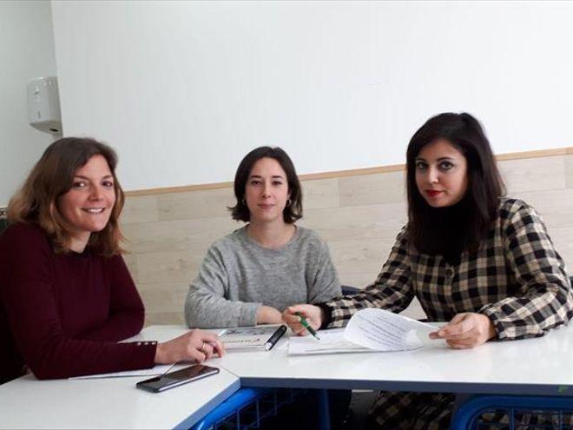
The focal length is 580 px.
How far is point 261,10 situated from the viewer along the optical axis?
3034 mm

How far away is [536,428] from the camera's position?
121 cm

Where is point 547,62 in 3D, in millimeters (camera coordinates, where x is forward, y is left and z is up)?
(2633, -1183, 689)

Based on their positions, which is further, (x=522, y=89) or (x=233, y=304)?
(x=522, y=89)

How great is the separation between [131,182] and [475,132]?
2254 mm

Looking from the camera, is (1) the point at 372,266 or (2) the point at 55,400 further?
(1) the point at 372,266

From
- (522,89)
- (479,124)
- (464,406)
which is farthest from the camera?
(522,89)

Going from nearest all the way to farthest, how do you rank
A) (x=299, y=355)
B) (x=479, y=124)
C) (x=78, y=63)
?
(x=299, y=355)
(x=479, y=124)
(x=78, y=63)

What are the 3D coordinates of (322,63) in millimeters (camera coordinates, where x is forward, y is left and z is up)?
(2960, -185, 775)

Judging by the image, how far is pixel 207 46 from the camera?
3.16m

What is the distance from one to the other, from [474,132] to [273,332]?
30.9 inches

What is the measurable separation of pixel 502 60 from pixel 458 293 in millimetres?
1523

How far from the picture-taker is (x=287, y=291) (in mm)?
2008

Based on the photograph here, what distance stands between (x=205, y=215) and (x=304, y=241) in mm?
1239

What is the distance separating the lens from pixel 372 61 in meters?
2.88

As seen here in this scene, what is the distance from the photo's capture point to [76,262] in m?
1.60

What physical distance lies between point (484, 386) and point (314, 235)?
110cm

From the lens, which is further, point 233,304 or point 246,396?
point 233,304

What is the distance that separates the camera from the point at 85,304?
1610mm

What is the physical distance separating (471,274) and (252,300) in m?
0.77

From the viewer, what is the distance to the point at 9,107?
3.85 metres

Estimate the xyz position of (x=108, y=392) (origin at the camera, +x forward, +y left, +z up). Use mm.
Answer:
(1173, 363, -362)

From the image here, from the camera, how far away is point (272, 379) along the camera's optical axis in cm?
120
